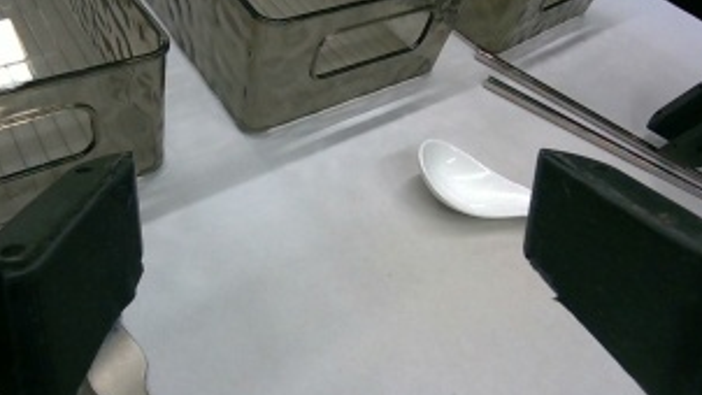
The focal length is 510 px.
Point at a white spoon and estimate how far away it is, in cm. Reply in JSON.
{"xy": [470, 189], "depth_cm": 26.5}
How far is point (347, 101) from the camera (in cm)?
30.7
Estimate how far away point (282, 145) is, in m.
0.278
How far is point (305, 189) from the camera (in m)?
0.260
